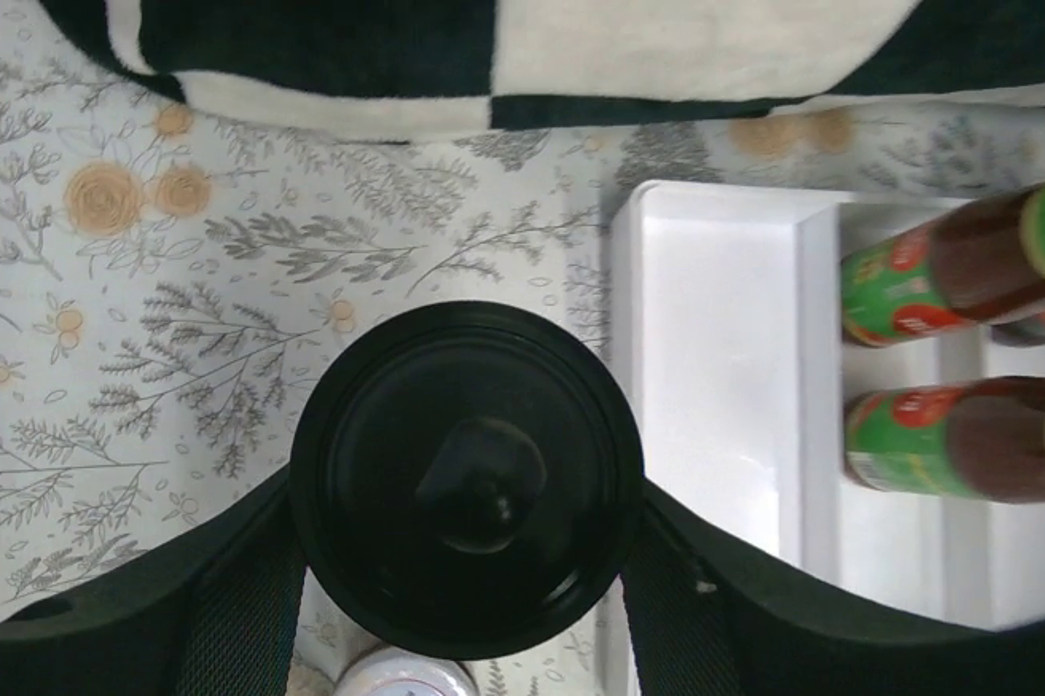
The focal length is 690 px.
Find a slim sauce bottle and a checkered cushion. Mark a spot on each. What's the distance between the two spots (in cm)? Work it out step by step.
Slim sauce bottle: pixel (1028, 247), depth: about 24.7 cm
Checkered cushion: pixel (371, 70), depth: about 28.3 cm
Difference in the image plane: about 25.8 cm
Depth difference = 28.3 - 24.7 = 3.6 cm
Distance = sqrt(difference in the image plane^2 + depth difference^2) = sqrt(25.8^2 + 3.6^2) = 26.0 cm
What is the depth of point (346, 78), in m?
0.288
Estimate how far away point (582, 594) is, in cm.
11.4
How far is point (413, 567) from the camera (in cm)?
11.2
